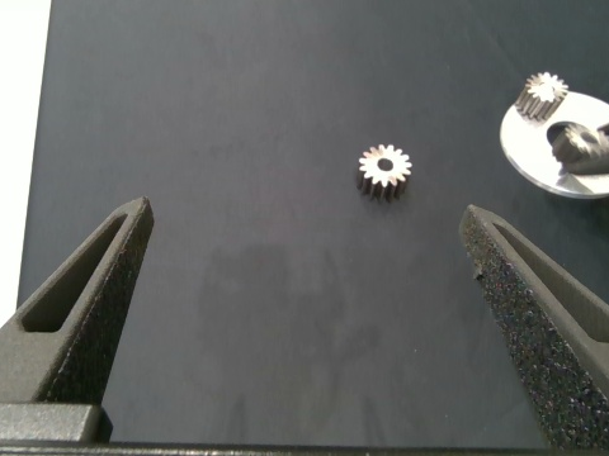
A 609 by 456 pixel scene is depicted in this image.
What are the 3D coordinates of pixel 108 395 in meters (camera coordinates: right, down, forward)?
(-0.166, 0.142, 0.334)

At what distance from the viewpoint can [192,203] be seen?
1.393 ft

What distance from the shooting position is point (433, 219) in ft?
1.37

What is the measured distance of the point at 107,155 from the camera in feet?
1.49

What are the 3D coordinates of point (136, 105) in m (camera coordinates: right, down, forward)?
(-0.207, -0.151, 0.491)

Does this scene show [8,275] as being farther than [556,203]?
No

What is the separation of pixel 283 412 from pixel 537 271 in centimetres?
27.6

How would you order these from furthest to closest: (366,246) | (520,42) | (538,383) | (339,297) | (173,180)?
(520,42), (173,180), (366,246), (339,297), (538,383)

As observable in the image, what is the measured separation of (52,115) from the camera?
48.3cm

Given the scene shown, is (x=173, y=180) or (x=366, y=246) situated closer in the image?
(x=366, y=246)

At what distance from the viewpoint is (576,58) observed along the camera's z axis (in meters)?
0.53

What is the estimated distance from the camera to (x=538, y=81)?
17.72 inches

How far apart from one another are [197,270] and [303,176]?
149 millimetres

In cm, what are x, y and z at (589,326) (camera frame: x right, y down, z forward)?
(5.9, 2.1, 9.0)

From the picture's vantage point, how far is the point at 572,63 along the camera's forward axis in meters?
0.53

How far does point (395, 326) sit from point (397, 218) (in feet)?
0.36

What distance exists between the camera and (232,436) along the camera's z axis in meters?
0.32

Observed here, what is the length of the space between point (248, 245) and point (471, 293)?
0.21 metres

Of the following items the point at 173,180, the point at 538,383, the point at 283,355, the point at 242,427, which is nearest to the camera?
the point at 538,383

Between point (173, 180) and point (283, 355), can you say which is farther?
point (173, 180)

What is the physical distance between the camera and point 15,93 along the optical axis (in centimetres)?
50.6

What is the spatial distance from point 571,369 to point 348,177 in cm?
37.0

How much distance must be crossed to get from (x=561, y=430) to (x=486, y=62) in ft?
1.76
